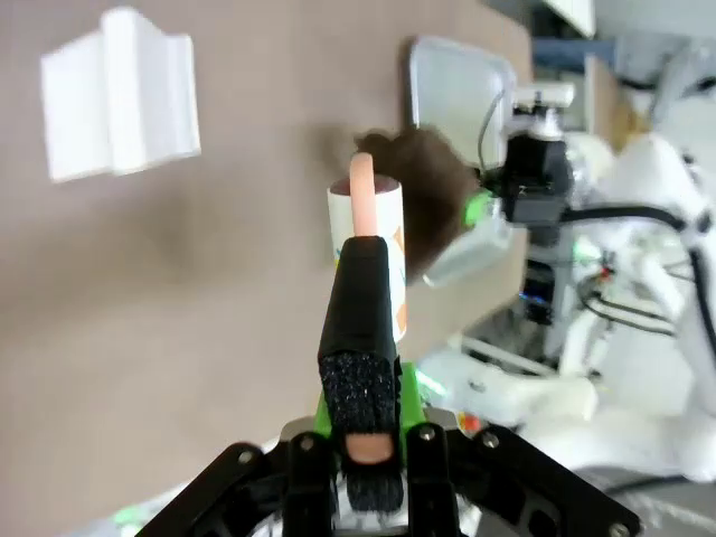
<question>Work out how far the point at (647,347) is from the camera's viewpoint.</question>
<answer>That's 293.7 cm.</answer>
<question>Work out how far the point at (227,368) is from the camera's viewpoint.</question>
<answer>That's 42.0 cm.</answer>
<question>Work out how far the point at (364,241) is from the camera's viewpoint.</question>
<answer>That's 16.7 cm.</answer>
<question>Work out how far the point at (392,53) is from the camera's viewpoint.</question>
<answer>That's 47.1 cm.</answer>
<question>Work out how far the point at (314,225) is from the camera's viewpoint.</question>
<answer>That's 45.7 cm.</answer>
<question>Work out how far the point at (594,380) is from the camera's viewpoint.</question>
<answer>That's 234.6 cm.</answer>
<question>The point at (495,116): more than 30 cm from the lens or not? Answer yes or no.</question>
<answer>yes</answer>
